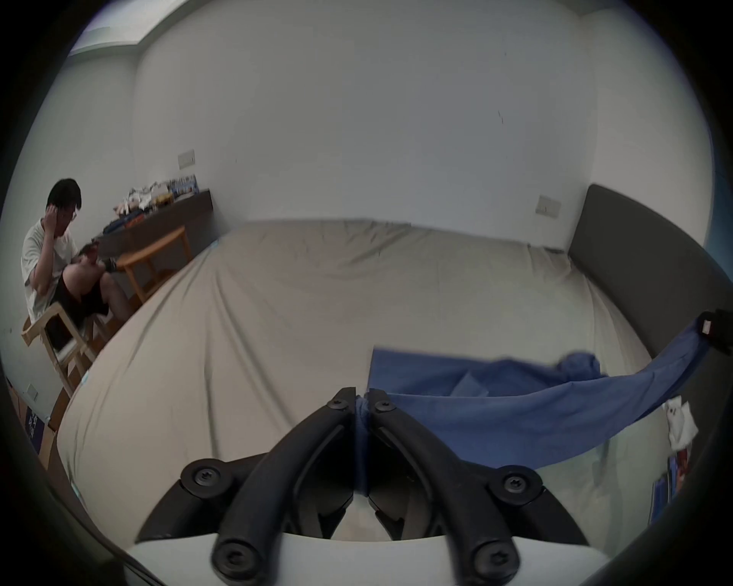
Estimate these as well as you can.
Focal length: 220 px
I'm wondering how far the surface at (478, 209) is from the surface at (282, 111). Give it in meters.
1.12 m.

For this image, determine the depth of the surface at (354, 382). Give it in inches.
15 in.

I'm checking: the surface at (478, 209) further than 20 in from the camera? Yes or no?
Yes.

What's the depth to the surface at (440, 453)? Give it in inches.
2 in.

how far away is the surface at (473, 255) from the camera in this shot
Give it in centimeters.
83 cm.

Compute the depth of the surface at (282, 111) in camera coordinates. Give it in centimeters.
78 cm.

